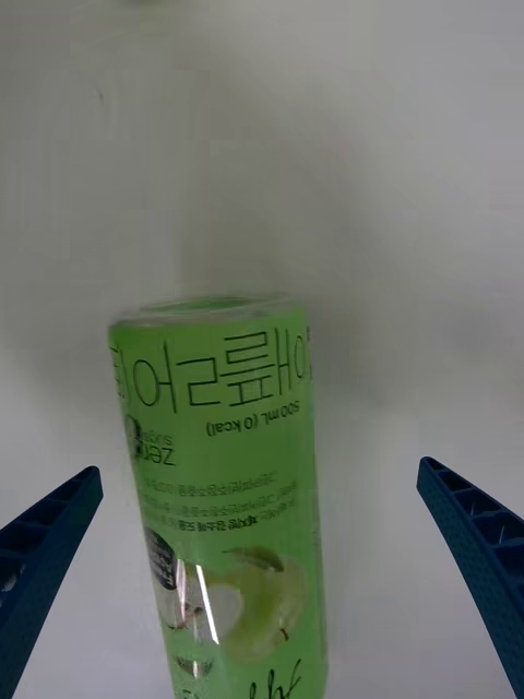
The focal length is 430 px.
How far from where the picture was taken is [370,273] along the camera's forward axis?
161 mm

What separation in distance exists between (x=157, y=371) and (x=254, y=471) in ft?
0.128

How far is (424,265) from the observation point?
0.157m

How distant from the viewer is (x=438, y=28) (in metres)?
0.139

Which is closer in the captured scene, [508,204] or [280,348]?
[280,348]

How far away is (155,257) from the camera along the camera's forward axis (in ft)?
0.568

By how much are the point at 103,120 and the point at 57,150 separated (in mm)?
23

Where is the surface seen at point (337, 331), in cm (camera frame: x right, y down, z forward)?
(3.0, -0.7, 16.9)

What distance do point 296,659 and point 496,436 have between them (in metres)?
0.111

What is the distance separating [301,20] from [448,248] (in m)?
0.093

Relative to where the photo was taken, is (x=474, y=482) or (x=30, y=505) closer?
(x=474, y=482)

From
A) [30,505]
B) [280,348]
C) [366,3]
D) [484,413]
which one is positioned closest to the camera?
[280,348]

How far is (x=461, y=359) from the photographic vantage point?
0.164m

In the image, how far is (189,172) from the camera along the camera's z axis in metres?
0.163

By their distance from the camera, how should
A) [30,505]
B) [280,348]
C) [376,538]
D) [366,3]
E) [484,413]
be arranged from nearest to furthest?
[280,348]
[366,3]
[484,413]
[376,538]
[30,505]

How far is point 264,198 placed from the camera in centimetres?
16.1

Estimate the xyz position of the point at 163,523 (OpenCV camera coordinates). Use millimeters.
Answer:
(-30, 53, 131)

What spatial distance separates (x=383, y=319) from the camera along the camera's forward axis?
16.4cm

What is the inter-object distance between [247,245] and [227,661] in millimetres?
144

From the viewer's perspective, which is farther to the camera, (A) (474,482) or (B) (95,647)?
(B) (95,647)

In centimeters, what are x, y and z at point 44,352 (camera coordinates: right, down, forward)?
(-9.8, 0.1, 19.2)

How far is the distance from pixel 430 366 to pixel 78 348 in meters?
0.149

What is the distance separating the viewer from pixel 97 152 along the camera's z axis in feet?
0.545
